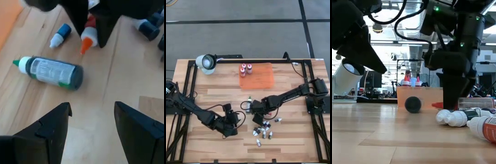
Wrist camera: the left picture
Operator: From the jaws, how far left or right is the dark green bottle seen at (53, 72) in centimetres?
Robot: 4.3cm left
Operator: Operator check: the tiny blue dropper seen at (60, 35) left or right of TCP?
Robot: left
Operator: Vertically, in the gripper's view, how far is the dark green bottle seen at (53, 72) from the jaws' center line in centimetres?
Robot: 0.3cm up
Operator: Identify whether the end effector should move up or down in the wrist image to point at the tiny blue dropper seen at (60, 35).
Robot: up
